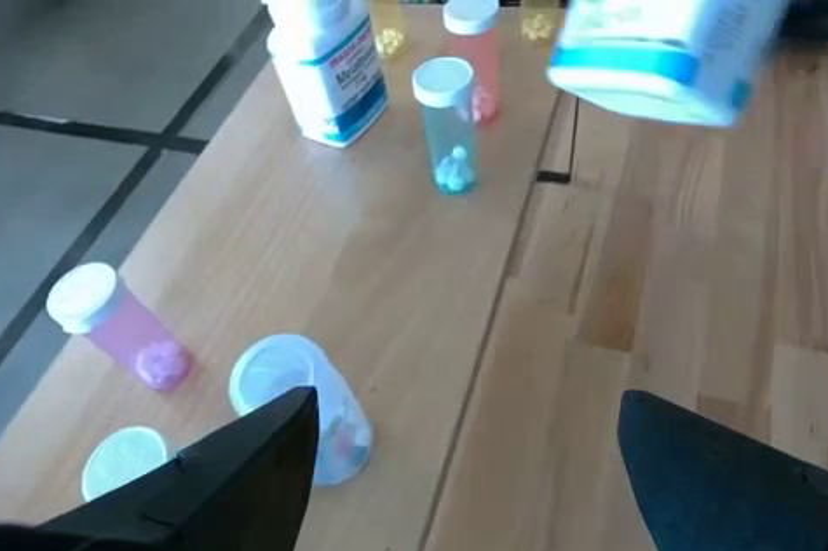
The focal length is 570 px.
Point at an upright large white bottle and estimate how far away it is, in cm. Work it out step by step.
Position in the image: (325, 65)
Opposite edges: (280, 79), (378, 56)
Size in the image = sqrt((378 - 280)**2 + (79 - 56)**2) = 101 px
Actual size ~ 5.3 cm
Depth = focal length * actual size / size in the image = 570 * 5.3 / 101 = 29.9 cm
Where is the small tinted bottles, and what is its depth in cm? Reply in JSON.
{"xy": [447, 119], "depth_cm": 25.1}
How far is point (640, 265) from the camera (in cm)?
42.1
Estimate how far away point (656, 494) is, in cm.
9.3
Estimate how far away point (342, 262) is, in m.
0.272
